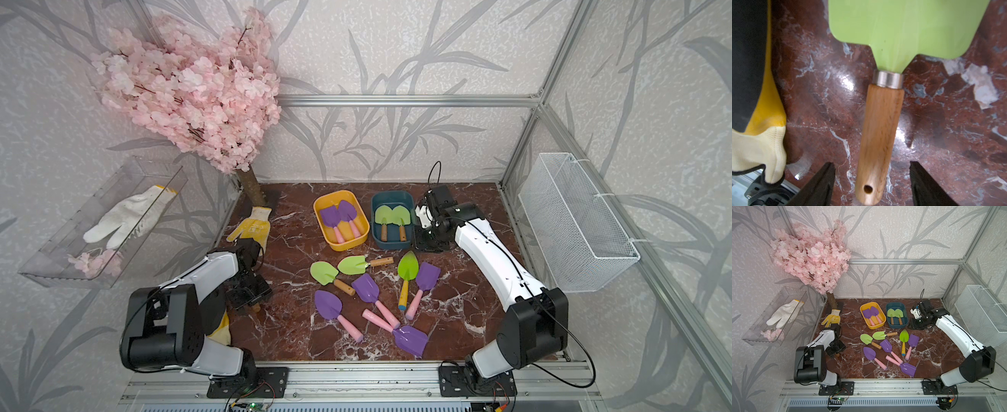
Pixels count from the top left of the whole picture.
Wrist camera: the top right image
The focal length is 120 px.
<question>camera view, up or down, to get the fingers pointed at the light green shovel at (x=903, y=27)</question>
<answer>up</answer>
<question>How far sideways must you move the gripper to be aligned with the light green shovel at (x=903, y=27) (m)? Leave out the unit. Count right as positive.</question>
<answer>0.017</answer>
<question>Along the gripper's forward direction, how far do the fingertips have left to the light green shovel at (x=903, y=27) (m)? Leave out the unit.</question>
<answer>0.009</answer>
